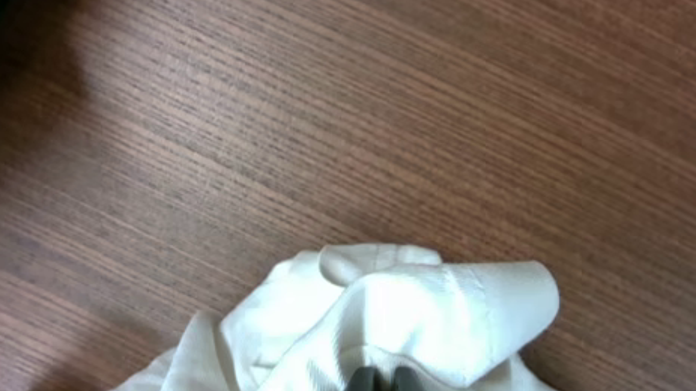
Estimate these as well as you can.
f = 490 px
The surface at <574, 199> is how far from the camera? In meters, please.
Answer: Approx. 0.162 meters
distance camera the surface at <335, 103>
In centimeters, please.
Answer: Approx. 17.4 centimeters
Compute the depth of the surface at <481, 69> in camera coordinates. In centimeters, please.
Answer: Approx. 16.8 centimeters
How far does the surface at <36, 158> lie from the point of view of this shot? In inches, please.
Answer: Approx. 7.3 inches
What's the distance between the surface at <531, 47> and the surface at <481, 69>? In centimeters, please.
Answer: Approx. 1.9 centimeters
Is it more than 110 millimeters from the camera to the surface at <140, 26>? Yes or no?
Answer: Yes
